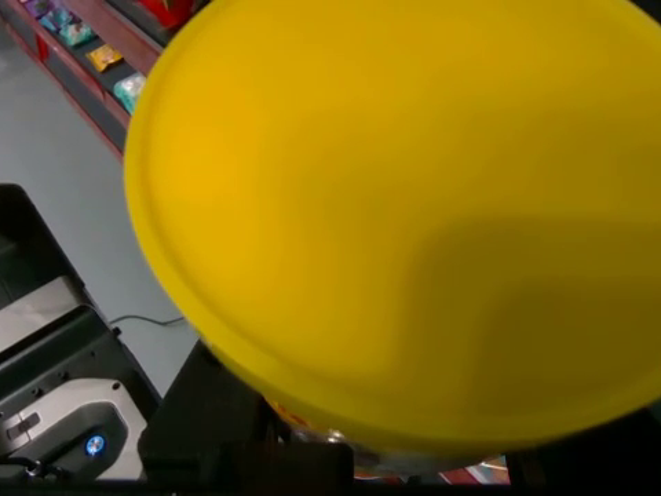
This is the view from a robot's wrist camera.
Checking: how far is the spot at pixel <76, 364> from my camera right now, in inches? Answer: 18.1
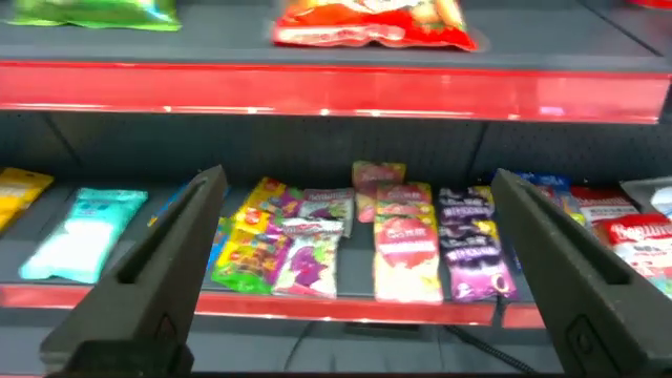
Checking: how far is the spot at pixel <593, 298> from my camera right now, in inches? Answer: 3.1
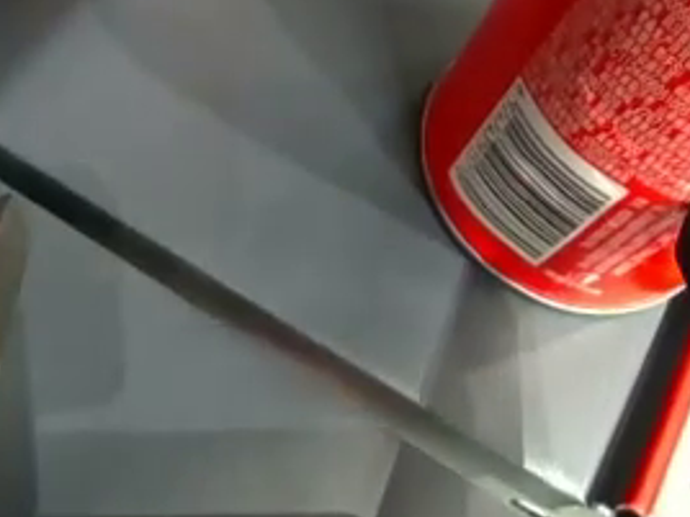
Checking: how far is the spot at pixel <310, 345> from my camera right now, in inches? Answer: 6.3
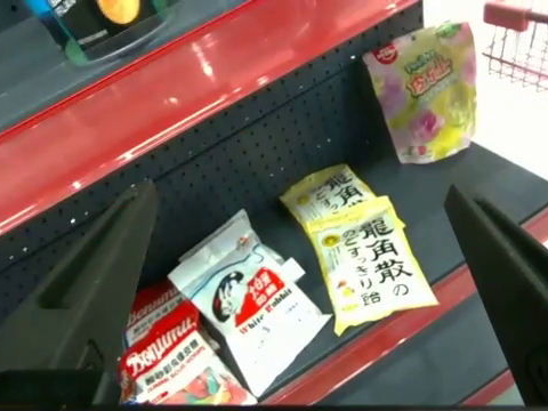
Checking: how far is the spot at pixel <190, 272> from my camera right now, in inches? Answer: 21.9
